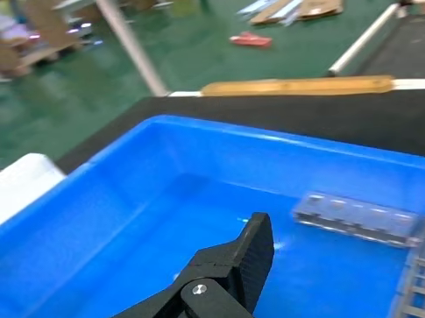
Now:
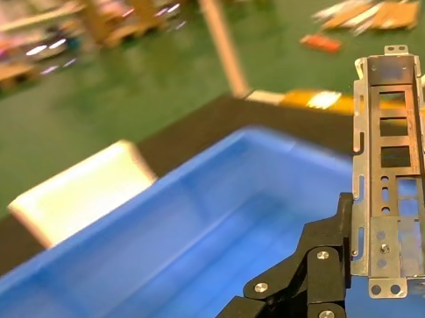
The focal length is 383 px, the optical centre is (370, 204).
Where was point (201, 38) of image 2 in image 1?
[124, 52]
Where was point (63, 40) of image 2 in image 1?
out of view
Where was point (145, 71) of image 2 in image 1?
[67, 95]
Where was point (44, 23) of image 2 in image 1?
out of view
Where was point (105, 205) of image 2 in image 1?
hidden
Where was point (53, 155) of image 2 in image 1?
out of view
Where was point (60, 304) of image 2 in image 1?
out of view
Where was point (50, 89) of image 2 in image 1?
out of view
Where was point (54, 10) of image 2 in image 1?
out of view
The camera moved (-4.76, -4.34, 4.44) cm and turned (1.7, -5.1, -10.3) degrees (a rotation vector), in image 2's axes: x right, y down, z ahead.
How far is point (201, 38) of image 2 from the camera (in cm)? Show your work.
Same point in image 1: (124, 52)
Lens distortion: small
With the camera's turn undone = (124, 52) rotated by (-1.7, 5.1, 10.3) degrees = (200, 36)
Disparity in y = 36 − 38 = -2 px, too small to triangulate
Estimated depth ≈ 409.1 cm
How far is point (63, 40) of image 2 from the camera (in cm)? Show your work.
Same point in image 1: out of view, so can't triangulate
Estimated depth ≈ 387.7 cm
